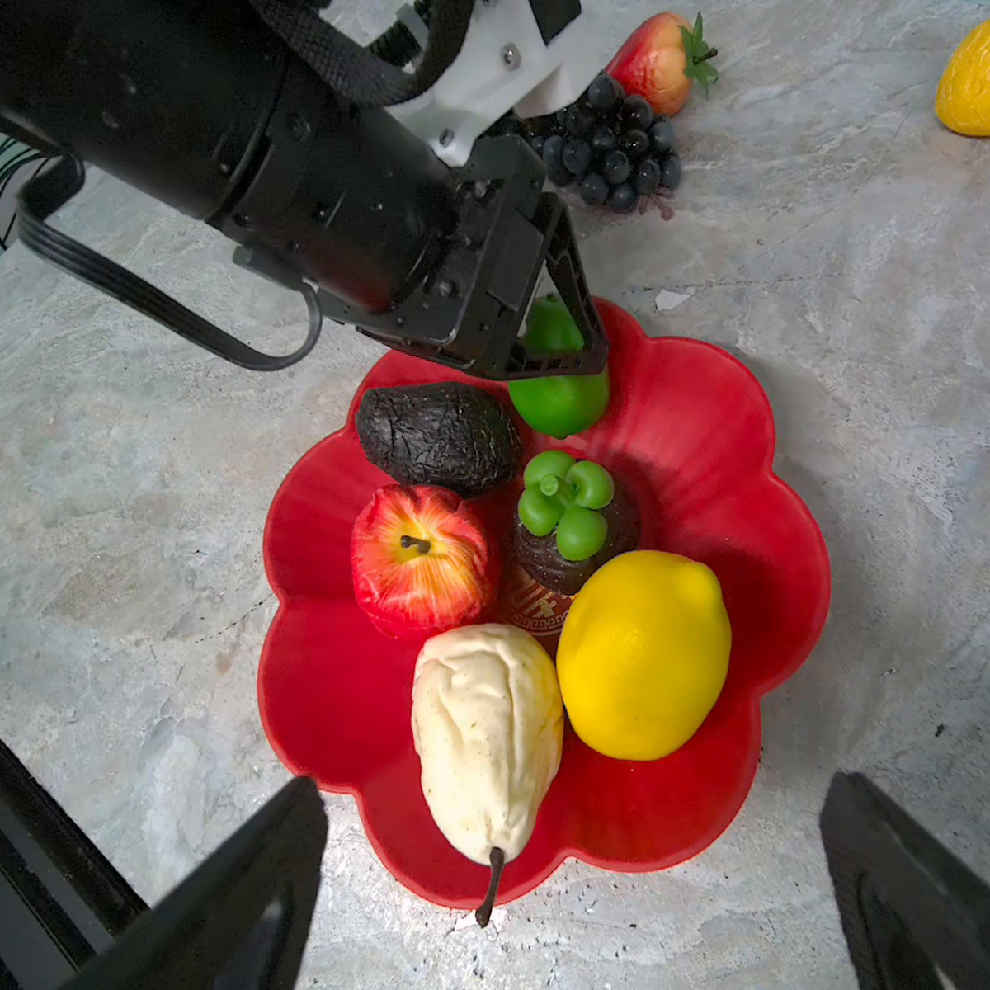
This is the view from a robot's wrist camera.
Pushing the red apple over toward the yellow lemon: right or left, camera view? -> Right
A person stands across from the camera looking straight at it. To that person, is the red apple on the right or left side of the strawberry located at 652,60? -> Right
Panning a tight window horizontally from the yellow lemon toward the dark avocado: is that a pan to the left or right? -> Left
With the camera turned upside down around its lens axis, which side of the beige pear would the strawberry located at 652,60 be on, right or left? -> Left
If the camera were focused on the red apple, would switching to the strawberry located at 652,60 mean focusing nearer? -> No
